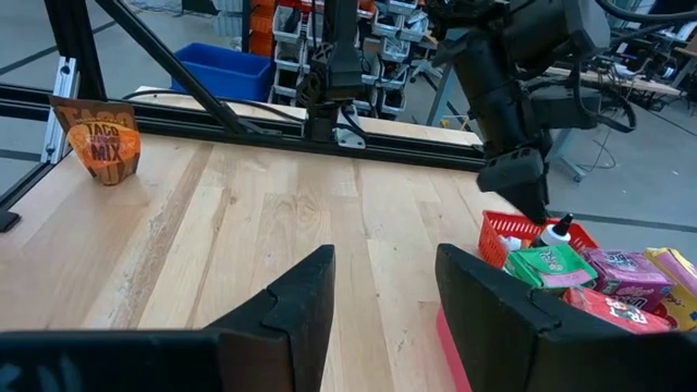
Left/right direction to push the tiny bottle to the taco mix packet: left.
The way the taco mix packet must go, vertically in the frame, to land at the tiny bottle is down.
